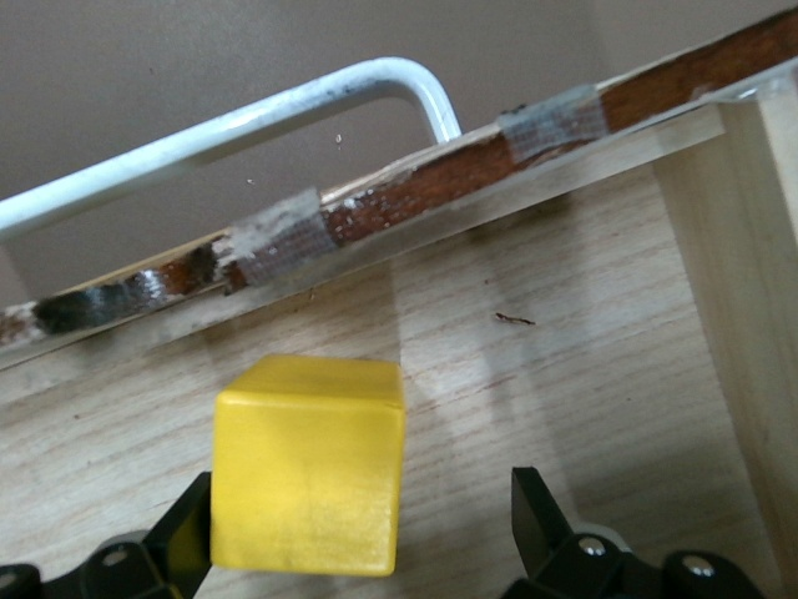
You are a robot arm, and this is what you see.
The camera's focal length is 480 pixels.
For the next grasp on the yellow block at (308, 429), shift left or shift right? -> The answer is left.
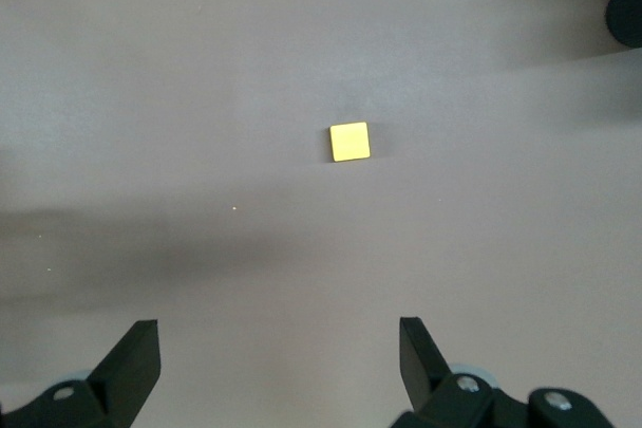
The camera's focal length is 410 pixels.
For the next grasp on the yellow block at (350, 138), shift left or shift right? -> The answer is right.
